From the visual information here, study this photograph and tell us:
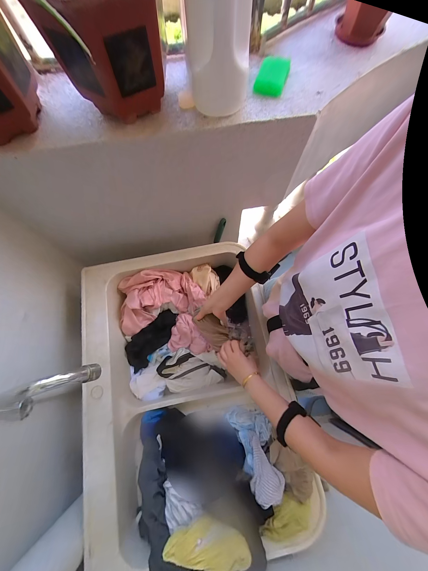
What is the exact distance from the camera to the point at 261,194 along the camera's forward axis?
0.66 metres

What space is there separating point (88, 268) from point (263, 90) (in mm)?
703

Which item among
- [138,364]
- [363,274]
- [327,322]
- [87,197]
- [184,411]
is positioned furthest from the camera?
[138,364]

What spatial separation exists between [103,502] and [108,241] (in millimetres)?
735

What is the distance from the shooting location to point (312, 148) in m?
0.57

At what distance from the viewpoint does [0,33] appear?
1.097 ft

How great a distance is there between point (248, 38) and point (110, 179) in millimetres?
408

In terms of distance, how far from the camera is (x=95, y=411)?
1.944 feet

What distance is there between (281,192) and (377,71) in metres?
0.32

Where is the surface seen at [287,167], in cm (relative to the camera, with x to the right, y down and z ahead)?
(20.3, -32.7, 57.4)

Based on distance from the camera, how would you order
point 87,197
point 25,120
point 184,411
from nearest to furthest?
point 25,120 → point 87,197 → point 184,411

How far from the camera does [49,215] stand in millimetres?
594

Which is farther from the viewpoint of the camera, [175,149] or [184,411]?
[184,411]

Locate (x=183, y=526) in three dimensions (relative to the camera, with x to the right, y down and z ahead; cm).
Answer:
(-7.0, 55.0, 47.5)

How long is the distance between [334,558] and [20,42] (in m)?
1.32

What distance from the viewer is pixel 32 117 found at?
413mm

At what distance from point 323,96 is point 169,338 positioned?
0.79 m

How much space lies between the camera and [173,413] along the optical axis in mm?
657

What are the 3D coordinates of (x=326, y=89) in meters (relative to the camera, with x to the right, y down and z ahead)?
(0.256, -0.443, 0.471)

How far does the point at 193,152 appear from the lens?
49.0 centimetres

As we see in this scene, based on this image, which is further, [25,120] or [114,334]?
[114,334]

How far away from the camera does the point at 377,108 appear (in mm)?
636

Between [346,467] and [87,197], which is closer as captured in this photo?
[346,467]
